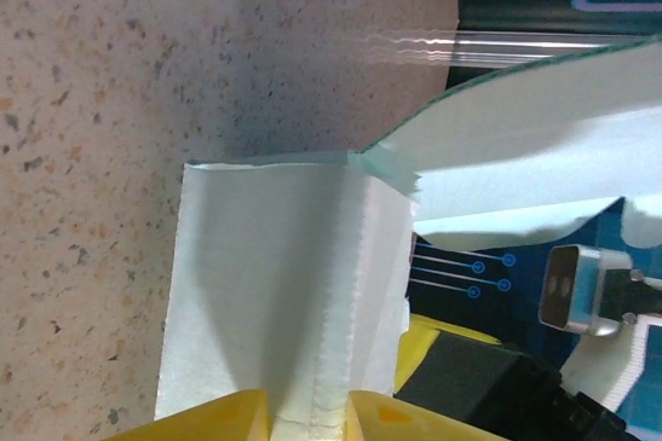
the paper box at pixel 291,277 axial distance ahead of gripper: 1.5 cm.
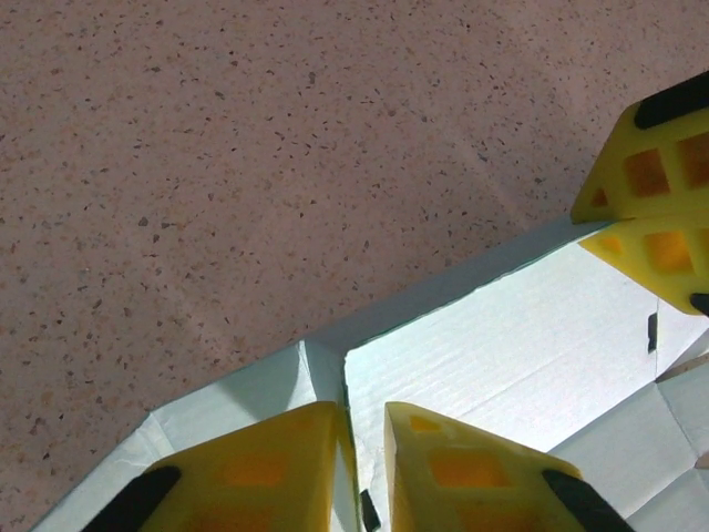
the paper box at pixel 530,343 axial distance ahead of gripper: 6.7 cm.
